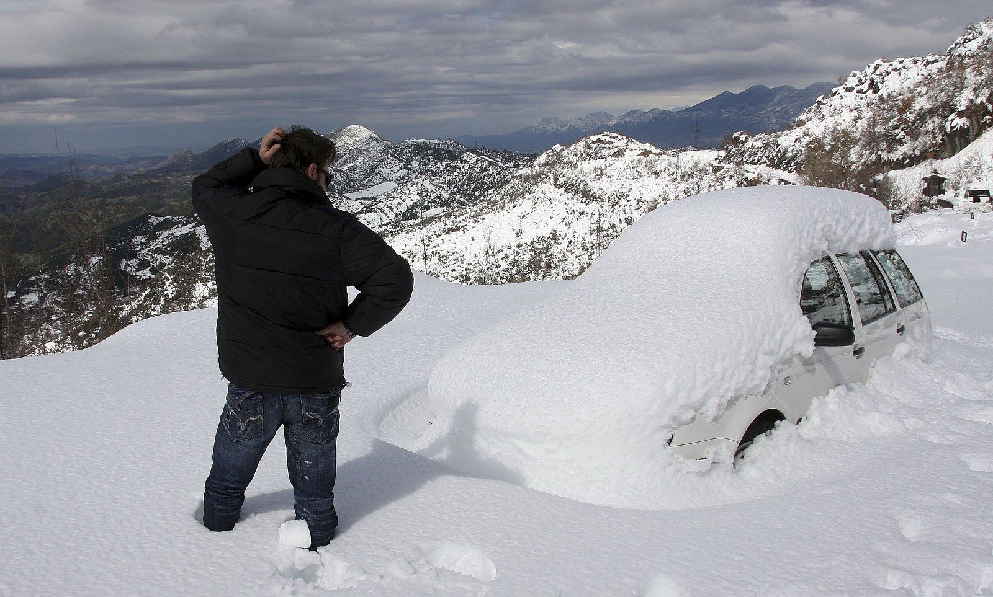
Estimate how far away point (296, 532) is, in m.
2.447
